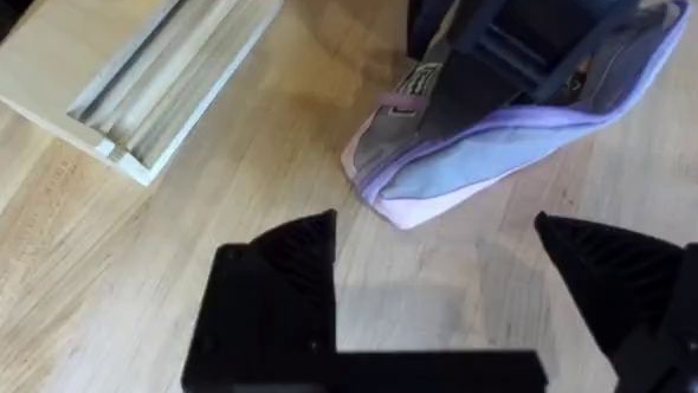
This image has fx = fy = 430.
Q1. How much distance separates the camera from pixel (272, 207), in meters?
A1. Approx. 0.297 metres

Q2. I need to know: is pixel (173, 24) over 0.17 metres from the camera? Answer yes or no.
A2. Yes

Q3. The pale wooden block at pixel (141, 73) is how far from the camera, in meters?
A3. Approx. 0.286 metres

